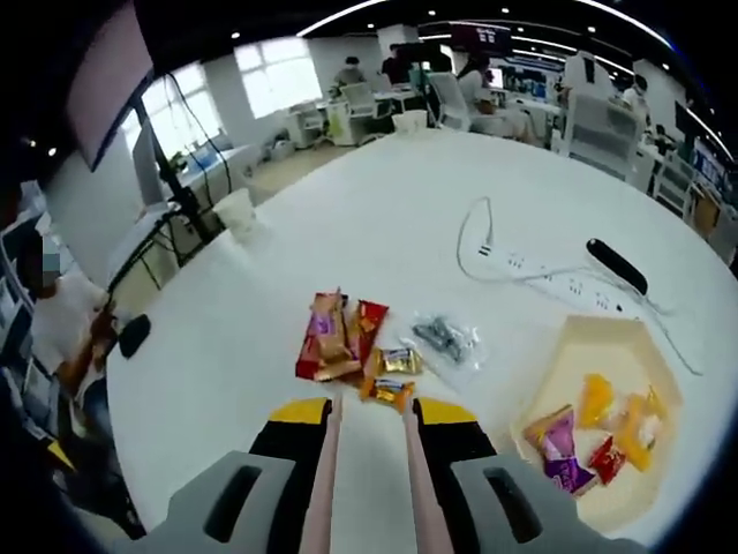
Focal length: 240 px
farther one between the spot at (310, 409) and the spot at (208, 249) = The spot at (208, 249)
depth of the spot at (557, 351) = 7 inches
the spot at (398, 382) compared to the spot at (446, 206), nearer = The spot at (398, 382)
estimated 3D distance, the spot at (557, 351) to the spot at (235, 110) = 196 inches
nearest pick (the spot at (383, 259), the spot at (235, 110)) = The spot at (383, 259)
